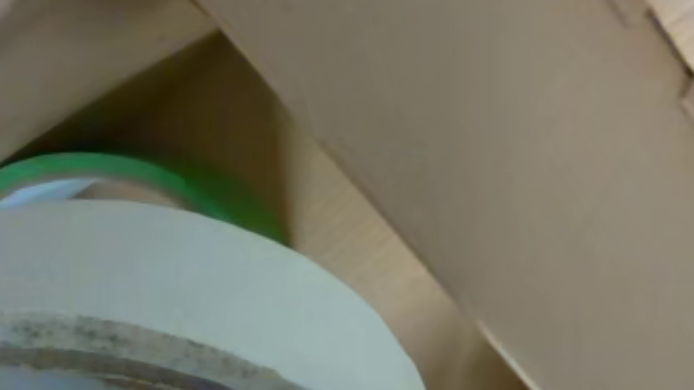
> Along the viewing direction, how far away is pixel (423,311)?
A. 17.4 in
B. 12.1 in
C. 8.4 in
C.
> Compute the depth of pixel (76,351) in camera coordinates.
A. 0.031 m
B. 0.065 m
B.
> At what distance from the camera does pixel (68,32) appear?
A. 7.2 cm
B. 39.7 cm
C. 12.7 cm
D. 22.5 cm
C.
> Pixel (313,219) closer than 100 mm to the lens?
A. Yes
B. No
B.
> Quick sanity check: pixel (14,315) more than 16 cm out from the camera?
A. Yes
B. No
B.
